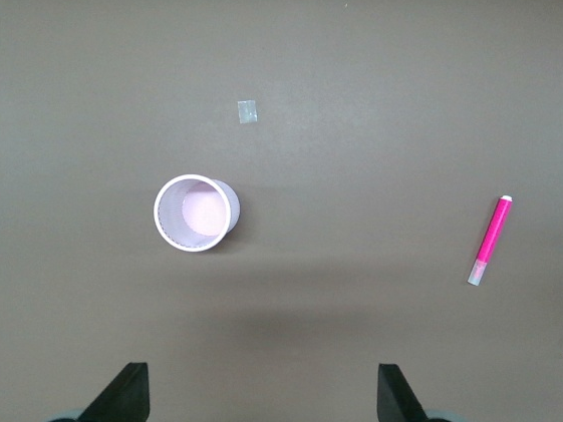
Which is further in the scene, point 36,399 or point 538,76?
point 36,399

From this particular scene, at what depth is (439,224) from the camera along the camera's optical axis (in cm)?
53.5

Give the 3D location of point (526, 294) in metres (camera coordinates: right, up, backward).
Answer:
(0.349, -0.119, -0.539)

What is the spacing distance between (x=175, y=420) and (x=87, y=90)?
1.601 ft

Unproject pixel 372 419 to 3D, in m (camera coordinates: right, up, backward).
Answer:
(0.136, -0.310, -0.560)

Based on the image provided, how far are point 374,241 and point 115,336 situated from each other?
1.302 ft

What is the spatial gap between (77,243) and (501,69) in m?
0.62

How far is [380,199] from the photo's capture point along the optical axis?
534mm

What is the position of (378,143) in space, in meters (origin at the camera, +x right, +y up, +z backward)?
(0.132, 0.090, -0.527)

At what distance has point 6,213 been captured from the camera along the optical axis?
0.55m

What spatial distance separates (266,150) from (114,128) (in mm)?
208

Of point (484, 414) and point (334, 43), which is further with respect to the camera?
point (484, 414)

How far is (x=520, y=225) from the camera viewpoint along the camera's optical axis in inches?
20.89

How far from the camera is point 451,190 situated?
53.1 cm

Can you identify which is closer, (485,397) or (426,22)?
(426,22)

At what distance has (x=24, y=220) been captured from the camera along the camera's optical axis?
1.804 feet

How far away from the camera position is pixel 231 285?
0.55 meters

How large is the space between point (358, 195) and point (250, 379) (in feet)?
1.01

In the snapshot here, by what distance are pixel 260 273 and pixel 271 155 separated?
16.4 centimetres

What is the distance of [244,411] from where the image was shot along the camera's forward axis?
0.56m

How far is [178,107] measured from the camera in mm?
531
